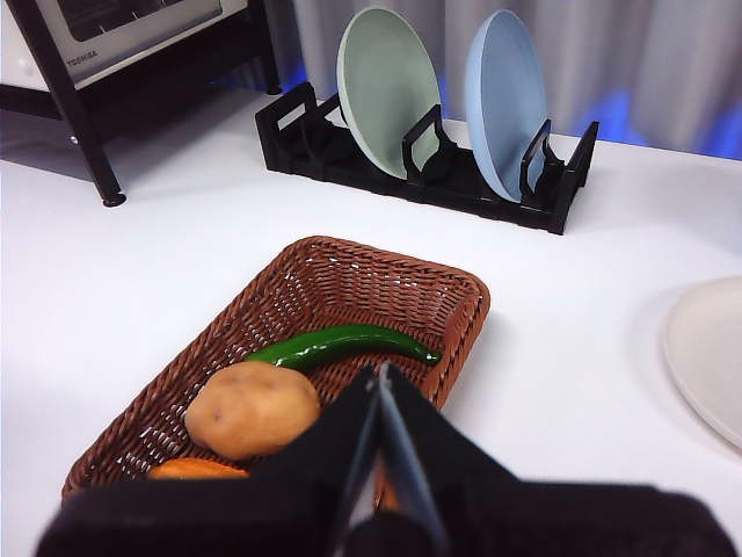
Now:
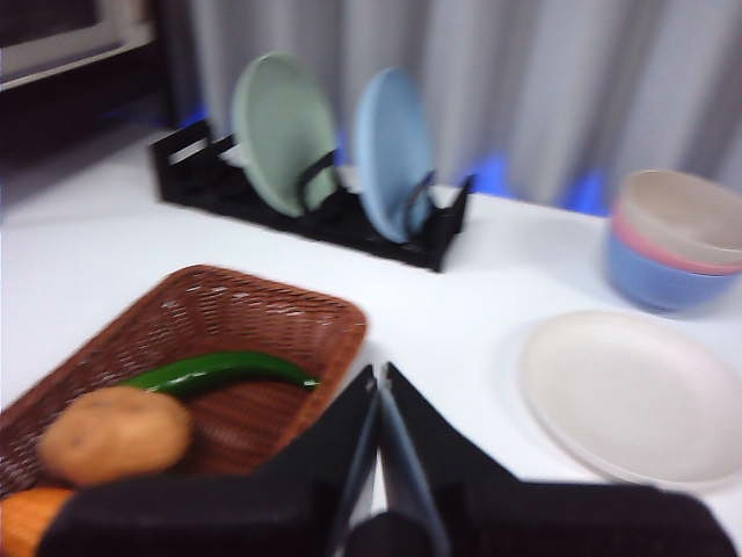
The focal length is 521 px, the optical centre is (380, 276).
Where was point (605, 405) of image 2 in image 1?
out of view
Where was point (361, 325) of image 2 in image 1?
[482, 297]
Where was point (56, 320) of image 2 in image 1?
[185, 291]
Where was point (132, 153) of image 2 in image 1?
[240, 120]
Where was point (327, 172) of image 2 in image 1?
[433, 129]
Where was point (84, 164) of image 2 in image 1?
[196, 135]
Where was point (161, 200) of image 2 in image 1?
[269, 168]
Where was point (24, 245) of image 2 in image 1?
[151, 218]
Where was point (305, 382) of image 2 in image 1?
[427, 356]
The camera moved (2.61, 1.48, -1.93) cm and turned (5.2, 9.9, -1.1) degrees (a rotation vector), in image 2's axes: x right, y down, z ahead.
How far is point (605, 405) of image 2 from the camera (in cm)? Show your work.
Match in image 1: out of view, so can't triangulate
Estimated depth ≈ 47.1 cm
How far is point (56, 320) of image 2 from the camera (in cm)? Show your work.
Match in image 1: (185, 291)
Lens distortion: small
With the camera's turn undone = (185, 291) rotated by (-5.2, -9.9, 1.1) degrees = (71, 337)
Parallax in y = 337 − 320 = 17 px
Pixels from centre = 337 − 276 = 61 px
Depth = (focal length × move down − pixels from centre × move ahead) / parallax = (521 × 1.48 − 61 × (-1.93)) / 17 = (771.08 − (-117.73)) / 17 = 888.81 / 17 = 52.3 cm
